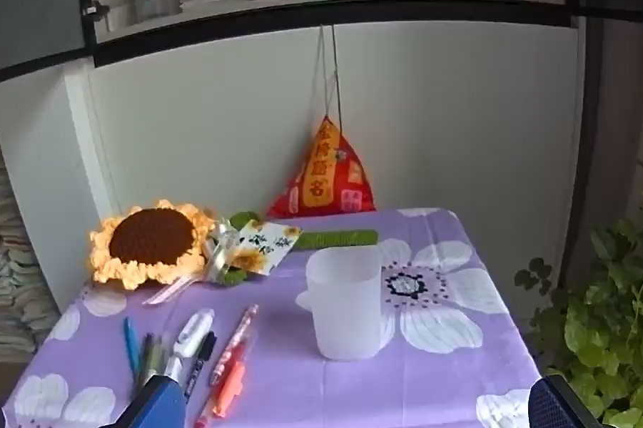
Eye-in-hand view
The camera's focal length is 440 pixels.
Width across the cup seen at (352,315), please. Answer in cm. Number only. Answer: 6.7
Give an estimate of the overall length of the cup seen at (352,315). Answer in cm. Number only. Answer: 11.2
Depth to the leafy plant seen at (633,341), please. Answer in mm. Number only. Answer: 585
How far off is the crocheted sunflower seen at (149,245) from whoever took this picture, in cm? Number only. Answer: 55.3
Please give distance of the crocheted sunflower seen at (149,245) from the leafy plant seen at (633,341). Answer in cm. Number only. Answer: 73.3
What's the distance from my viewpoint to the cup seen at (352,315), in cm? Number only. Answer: 40.1
